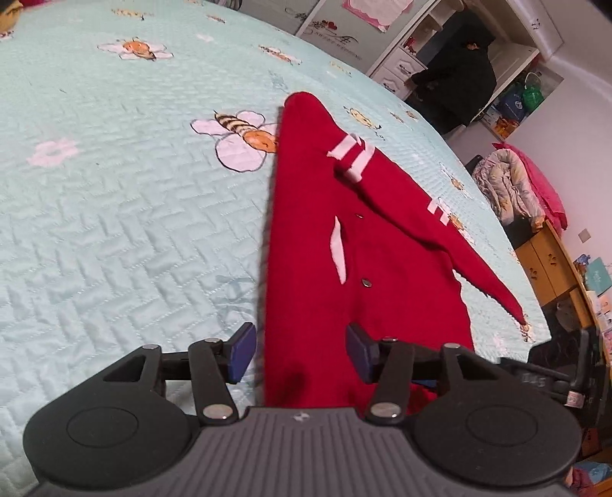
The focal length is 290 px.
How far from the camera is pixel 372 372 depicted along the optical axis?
10.7 centimetres

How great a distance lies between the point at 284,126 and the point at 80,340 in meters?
0.38

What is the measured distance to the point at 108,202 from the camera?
19.8 centimetres

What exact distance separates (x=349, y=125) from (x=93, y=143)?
54.9 centimetres

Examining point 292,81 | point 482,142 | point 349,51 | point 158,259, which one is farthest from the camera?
point 482,142

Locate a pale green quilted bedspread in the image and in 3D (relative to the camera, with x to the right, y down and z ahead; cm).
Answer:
[115,237], at (-14.3, -1.8, 18.7)

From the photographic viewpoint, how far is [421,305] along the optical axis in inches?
12.90

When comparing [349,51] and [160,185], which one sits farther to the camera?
[349,51]

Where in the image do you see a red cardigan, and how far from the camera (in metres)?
(363,245), 0.328 metres

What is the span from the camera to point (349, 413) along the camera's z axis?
6.3 centimetres

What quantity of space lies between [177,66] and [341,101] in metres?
0.47

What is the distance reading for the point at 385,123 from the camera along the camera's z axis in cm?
80.4

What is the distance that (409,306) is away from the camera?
31.3 cm

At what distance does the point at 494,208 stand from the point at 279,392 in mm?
1808

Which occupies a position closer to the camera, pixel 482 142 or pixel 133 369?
pixel 133 369

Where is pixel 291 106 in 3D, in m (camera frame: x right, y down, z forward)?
(-0.015, -0.266, 0.437)

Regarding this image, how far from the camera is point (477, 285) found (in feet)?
1.60

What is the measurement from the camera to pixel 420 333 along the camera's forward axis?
11.63 inches

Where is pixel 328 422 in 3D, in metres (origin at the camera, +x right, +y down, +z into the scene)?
(0.007, 0.039, 0.061)
